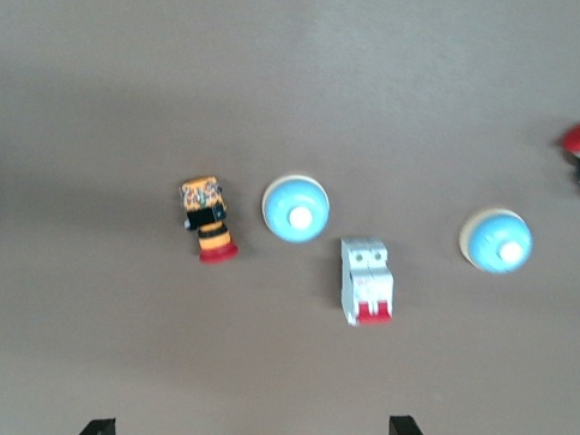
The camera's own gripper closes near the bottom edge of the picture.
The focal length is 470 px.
In the wrist view, how should the gripper be shifted to sit in line with the glossy light-blue dome-shaped bell located at x=494, y=240, in mm? Roughly is fine. Adjust 214 millimetres to the right and 44 millimetres up.
Where along the depth axis is the glossy light-blue dome-shaped bell located at x=494, y=240, counting from the camera, in mm? Roughly is fine. About 437 millimetres.
